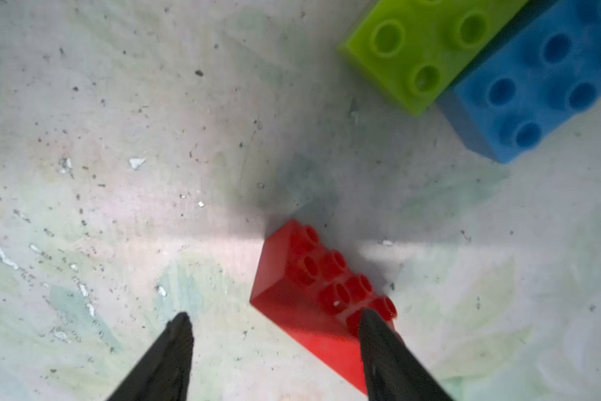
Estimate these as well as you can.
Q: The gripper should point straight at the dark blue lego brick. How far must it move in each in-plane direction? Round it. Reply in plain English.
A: The alignment correction needed for the dark blue lego brick in the gripper's frame is 8 cm right and 8 cm up.
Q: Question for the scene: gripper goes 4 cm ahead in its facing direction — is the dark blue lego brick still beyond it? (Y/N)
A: N
